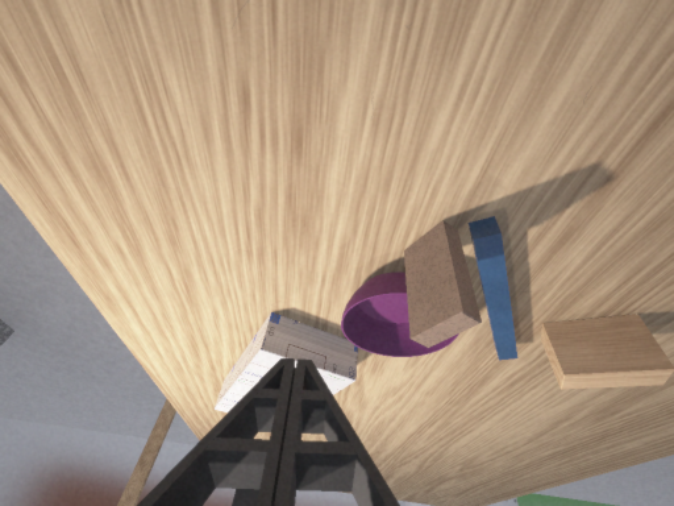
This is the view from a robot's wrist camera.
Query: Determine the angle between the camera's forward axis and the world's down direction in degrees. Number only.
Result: 45
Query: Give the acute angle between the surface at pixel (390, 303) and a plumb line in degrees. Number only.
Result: 90
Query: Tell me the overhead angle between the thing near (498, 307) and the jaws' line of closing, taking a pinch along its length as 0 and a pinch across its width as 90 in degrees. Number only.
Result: 63
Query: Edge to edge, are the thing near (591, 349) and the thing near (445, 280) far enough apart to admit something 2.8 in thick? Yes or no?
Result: Yes.
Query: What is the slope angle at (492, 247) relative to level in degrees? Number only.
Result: 0
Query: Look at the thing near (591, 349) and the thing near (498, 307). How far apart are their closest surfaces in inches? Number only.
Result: 1.0
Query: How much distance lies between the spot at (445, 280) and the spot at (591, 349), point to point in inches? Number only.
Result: 7.4
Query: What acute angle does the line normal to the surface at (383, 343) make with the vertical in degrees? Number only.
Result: 74
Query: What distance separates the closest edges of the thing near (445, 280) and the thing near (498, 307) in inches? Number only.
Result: 0.3
